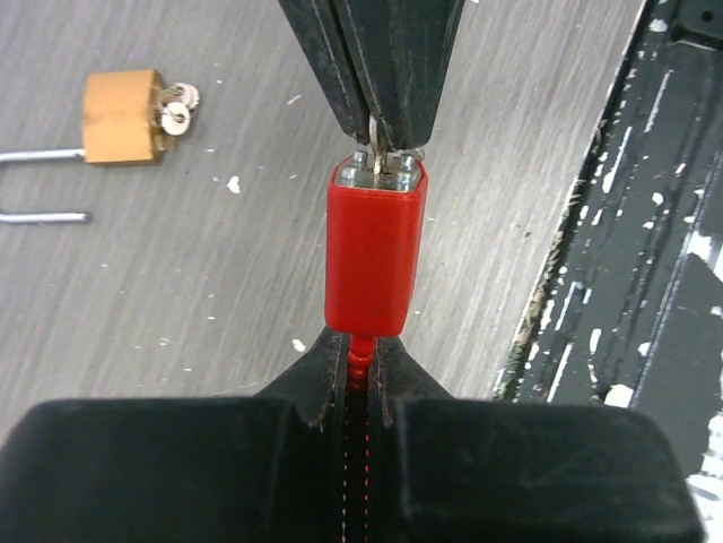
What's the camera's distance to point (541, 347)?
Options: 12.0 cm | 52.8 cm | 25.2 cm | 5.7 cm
25.2 cm
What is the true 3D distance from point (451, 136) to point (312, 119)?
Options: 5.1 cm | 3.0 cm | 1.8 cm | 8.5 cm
8.5 cm
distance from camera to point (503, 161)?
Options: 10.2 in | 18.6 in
10.2 in
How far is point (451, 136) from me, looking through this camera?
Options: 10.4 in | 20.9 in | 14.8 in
10.4 in
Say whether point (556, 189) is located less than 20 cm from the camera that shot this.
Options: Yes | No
No
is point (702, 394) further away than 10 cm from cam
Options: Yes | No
Yes
